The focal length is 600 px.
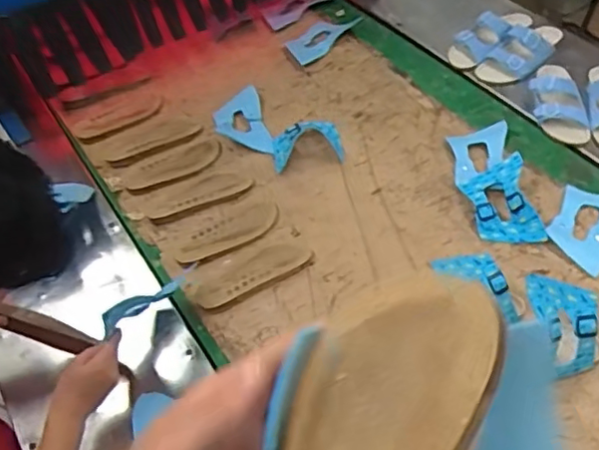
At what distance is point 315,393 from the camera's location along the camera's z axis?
271mm

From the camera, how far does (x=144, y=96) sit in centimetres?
154.1

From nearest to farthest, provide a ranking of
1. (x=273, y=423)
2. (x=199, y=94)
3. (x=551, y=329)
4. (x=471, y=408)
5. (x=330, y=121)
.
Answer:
(x=471, y=408) → (x=273, y=423) → (x=551, y=329) → (x=330, y=121) → (x=199, y=94)

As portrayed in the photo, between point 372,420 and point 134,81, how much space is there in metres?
1.426

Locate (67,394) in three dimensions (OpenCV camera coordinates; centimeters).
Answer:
(-33.0, 24.3, 89.0)

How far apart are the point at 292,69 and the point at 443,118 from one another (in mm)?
423

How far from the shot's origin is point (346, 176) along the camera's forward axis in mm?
1226

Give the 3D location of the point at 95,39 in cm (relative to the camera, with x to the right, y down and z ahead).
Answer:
(-54.3, -49.6, 170.8)

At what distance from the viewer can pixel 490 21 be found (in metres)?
1.402

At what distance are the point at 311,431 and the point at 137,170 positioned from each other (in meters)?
1.158

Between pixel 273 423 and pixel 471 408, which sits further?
pixel 273 423

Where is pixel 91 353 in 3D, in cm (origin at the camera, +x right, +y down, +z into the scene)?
(-30.4, 19.0, 91.3)

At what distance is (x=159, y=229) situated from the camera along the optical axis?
123.7 cm

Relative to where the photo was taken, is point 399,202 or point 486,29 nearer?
point 399,202

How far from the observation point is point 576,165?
113.7 cm

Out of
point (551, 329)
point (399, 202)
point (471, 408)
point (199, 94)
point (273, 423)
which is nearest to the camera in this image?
point (471, 408)

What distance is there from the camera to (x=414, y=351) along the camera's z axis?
24.3cm

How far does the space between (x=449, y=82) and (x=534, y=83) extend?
0.187 m

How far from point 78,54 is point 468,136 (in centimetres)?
108.6

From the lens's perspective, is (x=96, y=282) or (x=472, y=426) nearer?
(x=472, y=426)

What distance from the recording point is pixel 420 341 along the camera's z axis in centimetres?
24.2

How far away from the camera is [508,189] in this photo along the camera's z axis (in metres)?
1.072

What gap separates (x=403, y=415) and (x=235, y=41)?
1514mm
